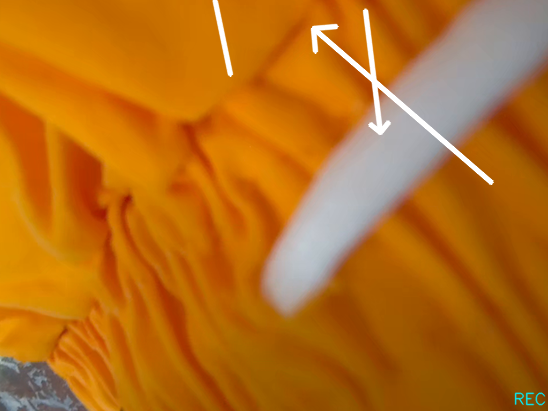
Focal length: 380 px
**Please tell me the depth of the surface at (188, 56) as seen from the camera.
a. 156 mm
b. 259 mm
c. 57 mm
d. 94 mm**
c.

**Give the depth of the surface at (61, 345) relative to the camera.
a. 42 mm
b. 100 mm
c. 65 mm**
b.

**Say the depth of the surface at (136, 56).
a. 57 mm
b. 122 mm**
a.

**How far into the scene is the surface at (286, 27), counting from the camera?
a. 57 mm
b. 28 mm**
a.

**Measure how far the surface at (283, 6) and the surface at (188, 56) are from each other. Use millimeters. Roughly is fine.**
15 mm

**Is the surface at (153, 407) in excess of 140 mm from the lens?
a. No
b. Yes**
a.

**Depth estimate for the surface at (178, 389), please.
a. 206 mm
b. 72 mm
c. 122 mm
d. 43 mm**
b.

